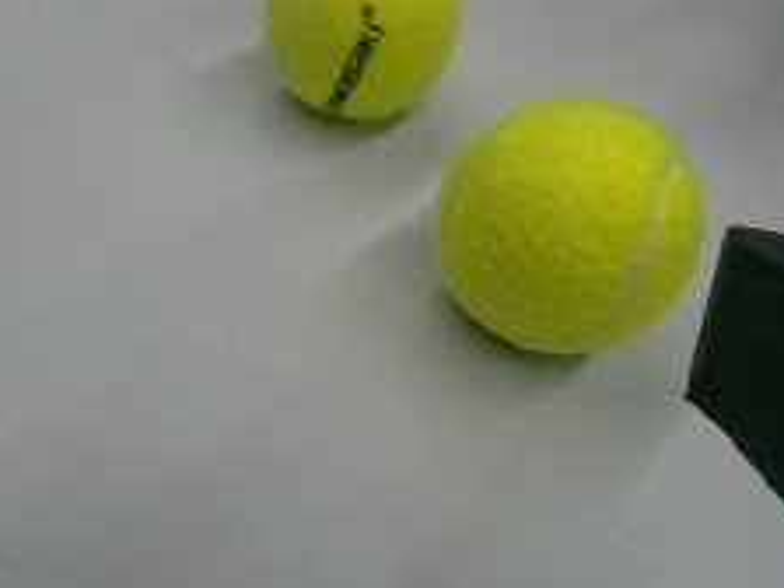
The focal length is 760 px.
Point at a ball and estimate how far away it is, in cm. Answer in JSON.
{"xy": [572, 194], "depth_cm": 17.6}
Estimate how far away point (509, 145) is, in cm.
18.5
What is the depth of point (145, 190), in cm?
24.8
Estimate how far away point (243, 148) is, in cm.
26.5
